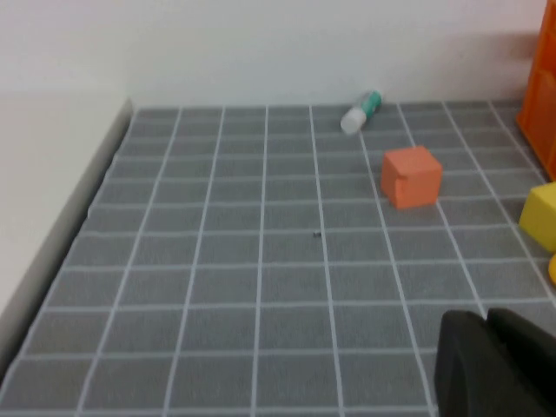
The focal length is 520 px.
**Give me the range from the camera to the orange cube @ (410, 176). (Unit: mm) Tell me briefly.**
425 millimeters or so.

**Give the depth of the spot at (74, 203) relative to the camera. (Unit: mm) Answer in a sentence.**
I'd estimate 450 millimeters.

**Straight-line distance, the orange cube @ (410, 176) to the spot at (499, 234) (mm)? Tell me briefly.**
Around 81 millimeters, point to point.

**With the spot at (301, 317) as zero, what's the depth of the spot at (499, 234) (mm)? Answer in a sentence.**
Depth difference is 63 millimeters.

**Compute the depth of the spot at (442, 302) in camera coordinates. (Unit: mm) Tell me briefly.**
Approximately 356 millimeters.

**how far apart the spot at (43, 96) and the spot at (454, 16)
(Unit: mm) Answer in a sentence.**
It comes to 457 millimeters.

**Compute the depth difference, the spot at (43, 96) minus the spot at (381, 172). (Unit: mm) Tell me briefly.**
121 millimeters.

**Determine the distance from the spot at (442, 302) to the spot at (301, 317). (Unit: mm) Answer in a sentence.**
I get 97 millimeters.

